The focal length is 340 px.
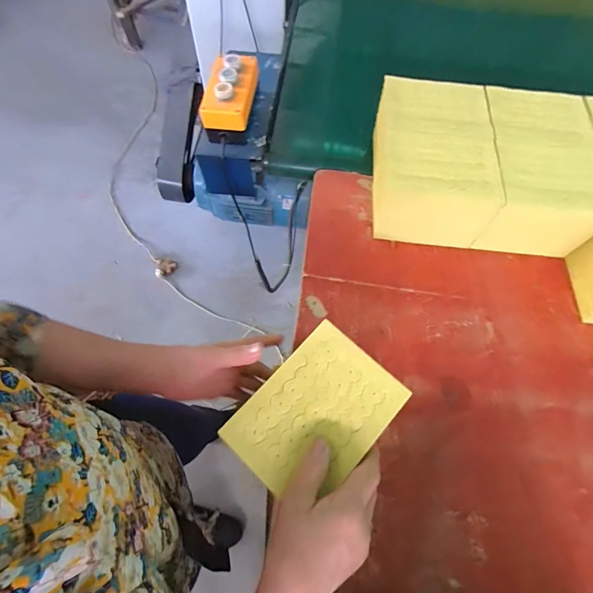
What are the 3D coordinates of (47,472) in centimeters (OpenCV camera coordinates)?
(-14.1, 10.0, 19.0)

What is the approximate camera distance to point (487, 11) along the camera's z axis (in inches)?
45.87

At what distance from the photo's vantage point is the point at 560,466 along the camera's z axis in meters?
0.43

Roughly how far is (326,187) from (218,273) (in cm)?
96.9

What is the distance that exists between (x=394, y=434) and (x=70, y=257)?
4.989 feet

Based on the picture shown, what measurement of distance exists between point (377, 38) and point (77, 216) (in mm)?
1415

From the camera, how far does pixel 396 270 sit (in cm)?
54.1

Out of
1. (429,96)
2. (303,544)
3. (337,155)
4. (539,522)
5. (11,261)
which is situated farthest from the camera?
(11,261)

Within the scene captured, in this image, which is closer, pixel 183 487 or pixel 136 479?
pixel 136 479

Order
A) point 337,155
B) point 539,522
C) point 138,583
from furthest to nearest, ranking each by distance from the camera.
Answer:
point 337,155
point 539,522
point 138,583

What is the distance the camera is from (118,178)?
61.11 inches

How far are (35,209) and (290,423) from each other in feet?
5.77

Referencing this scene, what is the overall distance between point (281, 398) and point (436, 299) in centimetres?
30.9

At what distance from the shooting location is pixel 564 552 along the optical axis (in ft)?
1.30

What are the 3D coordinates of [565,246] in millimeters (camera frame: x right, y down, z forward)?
(421, -79, 542)

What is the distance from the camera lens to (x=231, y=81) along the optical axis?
0.56 meters

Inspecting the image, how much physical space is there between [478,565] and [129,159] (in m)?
1.84

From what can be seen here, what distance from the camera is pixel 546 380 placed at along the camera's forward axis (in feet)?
1.58

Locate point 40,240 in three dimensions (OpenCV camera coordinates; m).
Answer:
(-1.117, -0.246, 1.459)

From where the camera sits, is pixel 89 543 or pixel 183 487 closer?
pixel 89 543

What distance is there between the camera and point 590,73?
1.27 metres

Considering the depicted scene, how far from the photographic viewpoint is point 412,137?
0.50 metres

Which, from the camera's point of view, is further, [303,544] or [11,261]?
[11,261]
